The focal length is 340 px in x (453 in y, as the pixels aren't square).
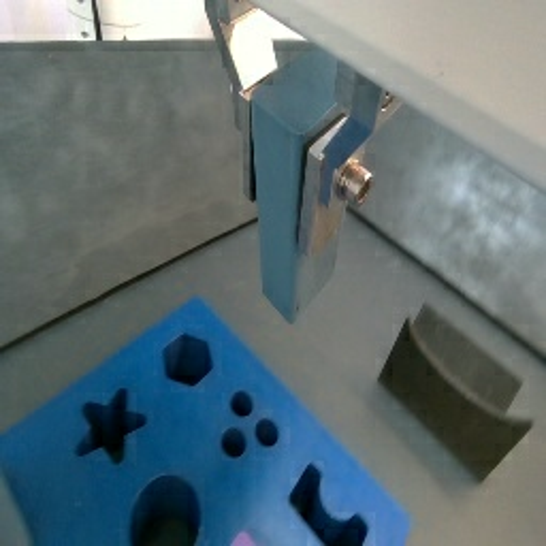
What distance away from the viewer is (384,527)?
228mm

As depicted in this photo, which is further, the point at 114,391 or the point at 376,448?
the point at 376,448

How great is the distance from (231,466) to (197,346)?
9.4 centimetres

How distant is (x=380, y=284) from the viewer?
19.28 inches

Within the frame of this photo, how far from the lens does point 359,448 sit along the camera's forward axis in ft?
1.049

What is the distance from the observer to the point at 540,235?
48.5cm

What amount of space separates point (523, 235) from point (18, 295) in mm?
646

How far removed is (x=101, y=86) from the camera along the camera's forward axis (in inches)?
14.80

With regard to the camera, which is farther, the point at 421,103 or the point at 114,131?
the point at 114,131

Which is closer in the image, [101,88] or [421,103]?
[421,103]

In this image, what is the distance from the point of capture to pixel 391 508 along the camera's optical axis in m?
0.237

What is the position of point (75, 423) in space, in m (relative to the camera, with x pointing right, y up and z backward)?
(-0.132, -0.077, -0.229)

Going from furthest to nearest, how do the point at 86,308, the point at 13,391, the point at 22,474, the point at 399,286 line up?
the point at 399,286
the point at 86,308
the point at 13,391
the point at 22,474

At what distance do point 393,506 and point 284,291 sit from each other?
0.155 metres

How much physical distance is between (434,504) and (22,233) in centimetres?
43.0

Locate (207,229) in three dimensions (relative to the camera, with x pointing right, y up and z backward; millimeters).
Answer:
(-80, 47, -459)

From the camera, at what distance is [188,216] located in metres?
0.440

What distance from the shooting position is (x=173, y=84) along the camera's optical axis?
17.16 inches

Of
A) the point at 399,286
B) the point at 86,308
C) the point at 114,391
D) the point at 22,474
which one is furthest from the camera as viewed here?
the point at 399,286

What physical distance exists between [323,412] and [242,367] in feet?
0.340

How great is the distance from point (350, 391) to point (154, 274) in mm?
252

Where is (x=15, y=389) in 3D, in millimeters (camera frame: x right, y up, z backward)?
(-218, -74, -287)

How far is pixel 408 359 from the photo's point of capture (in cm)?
34.3
